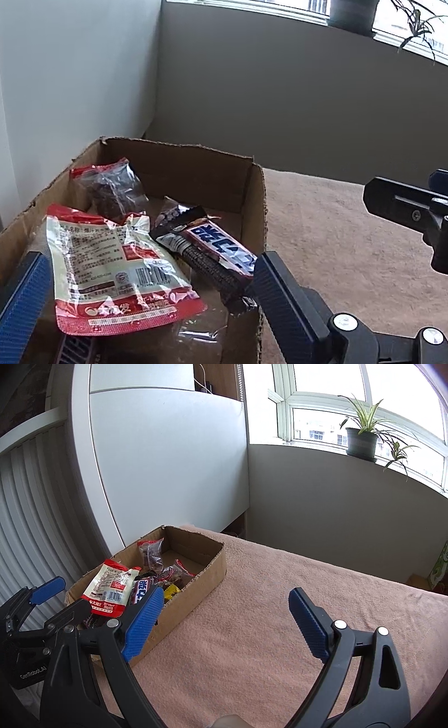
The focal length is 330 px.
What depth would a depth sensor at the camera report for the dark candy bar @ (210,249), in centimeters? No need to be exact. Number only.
19
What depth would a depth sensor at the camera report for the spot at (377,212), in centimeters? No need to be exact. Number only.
16
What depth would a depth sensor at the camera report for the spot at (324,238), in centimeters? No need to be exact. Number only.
34
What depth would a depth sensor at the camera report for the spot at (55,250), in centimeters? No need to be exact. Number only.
17
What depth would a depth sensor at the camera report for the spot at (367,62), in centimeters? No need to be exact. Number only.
78
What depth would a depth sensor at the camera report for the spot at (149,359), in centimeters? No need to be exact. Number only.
19
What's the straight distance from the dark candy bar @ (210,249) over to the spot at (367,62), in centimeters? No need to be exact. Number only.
79
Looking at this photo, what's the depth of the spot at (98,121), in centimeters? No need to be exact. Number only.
47
